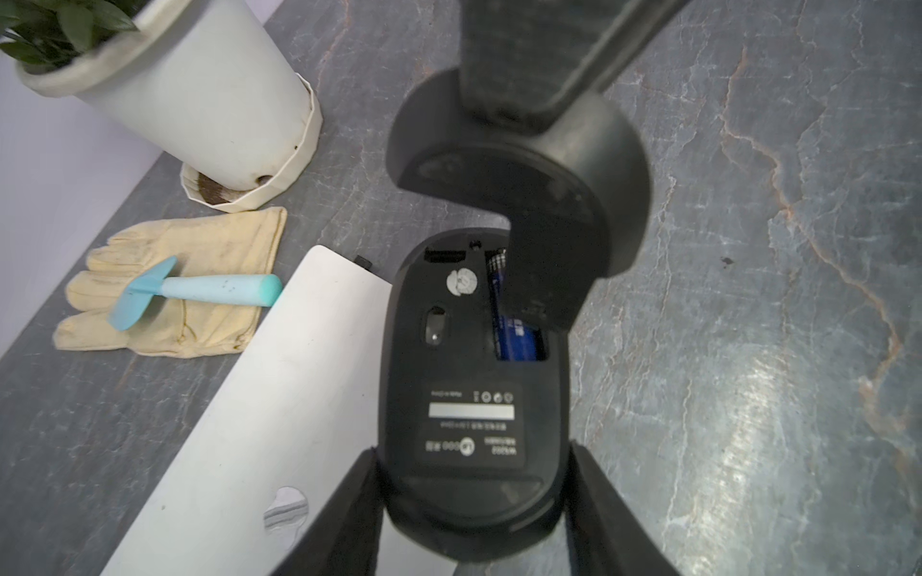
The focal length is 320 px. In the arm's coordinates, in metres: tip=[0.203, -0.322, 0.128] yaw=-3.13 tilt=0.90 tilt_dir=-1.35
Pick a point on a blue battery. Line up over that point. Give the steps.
Blue battery: pixel (514, 337)
Where the gripper would land: (465, 466)
Error right in the image ~ 0.018 m
Error up in the image ~ 0.033 m
Image right, in the arm's axes = (cos(yaw), sin(yaw)) = (cos(-3.13), sin(-3.13)) = (-1.000, -0.012)
Image up, in the arm's axes = (-sin(yaw), cos(yaw)) = (0.012, -1.000)
Move = error right * image right + error up * image up = 0.018 * (-1.000, -0.012) + 0.033 * (0.012, -1.000) = (-0.018, -0.033) m
Goal = tip + move = (0.203, -0.322) + (-0.018, -0.033) = (0.185, -0.355) m
Distance to move = sqrt((-0.018)**2 + (-0.033)**2) = 0.038 m
Lined up before the move (within 0.02 m)? 0.038 >= 0.02, so no
